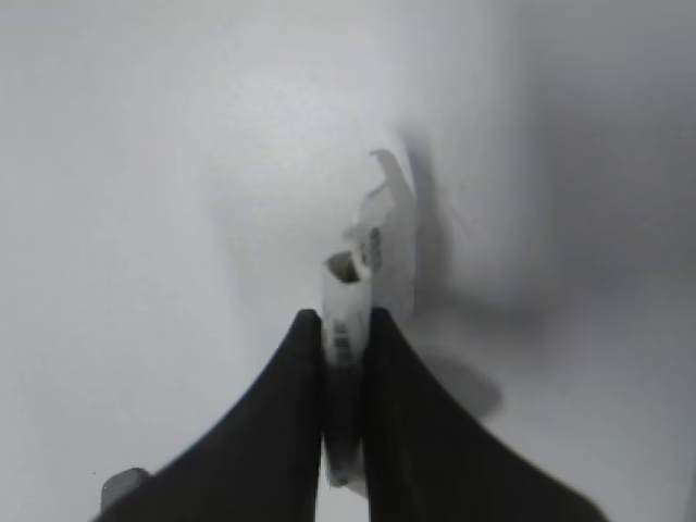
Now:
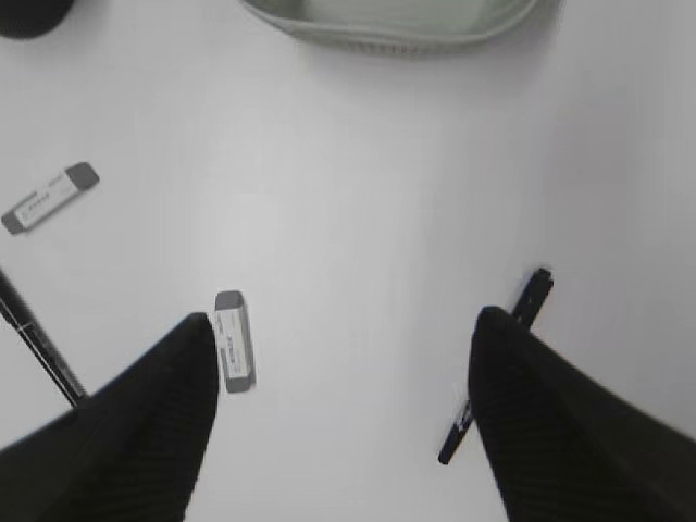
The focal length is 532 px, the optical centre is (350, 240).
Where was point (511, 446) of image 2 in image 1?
on the gripper
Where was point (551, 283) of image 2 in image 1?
out of view
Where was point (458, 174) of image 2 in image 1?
[502, 44]
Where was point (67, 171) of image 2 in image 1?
out of view
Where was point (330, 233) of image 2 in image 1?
[255, 301]
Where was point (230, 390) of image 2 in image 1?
out of view
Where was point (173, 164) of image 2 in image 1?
out of view
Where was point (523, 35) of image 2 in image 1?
out of view
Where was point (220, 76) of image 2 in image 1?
out of view
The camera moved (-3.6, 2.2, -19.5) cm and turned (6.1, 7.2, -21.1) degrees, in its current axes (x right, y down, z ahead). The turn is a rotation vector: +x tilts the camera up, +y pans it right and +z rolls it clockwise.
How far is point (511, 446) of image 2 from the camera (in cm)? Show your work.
Same point in image 1: it moves with the camera, so can't triangulate
Depth ≈ 9.8 cm
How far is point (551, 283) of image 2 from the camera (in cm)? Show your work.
Same point in image 1: out of view, so can't triangulate
Depth ≈ 31.6 cm
